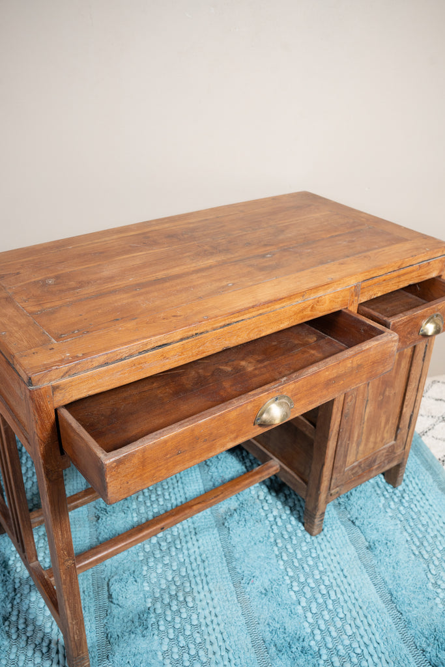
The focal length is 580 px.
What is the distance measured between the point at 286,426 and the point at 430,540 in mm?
501

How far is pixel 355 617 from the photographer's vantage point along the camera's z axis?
1386mm

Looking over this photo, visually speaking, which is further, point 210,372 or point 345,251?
point 345,251

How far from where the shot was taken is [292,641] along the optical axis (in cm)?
132

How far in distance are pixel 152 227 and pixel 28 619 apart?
980 mm

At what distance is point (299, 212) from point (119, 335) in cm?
78

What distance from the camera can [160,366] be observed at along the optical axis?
1037mm

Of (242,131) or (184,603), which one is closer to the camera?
(184,603)

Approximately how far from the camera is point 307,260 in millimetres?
1297

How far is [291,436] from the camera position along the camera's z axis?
1.59m

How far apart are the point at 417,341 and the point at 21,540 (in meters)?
1.03

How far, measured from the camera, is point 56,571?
1125 mm

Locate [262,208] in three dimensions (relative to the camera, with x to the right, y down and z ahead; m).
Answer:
(0.11, -0.35, 1.62)

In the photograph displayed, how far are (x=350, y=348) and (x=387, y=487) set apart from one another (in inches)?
33.4

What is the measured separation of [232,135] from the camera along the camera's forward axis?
1.77 meters

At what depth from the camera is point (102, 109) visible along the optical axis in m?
1.57

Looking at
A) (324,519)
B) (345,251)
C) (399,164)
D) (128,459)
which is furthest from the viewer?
(399,164)

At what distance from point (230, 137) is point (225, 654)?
1.39 meters

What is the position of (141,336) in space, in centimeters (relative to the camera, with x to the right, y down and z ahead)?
(-14, 1, 100)

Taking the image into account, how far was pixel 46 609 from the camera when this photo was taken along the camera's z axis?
1379 millimetres

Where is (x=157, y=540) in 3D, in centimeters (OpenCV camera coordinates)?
(-17, 56, 157)

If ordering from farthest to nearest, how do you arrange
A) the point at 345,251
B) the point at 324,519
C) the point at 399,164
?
the point at 399,164 → the point at 324,519 → the point at 345,251

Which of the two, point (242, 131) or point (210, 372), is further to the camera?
point (242, 131)
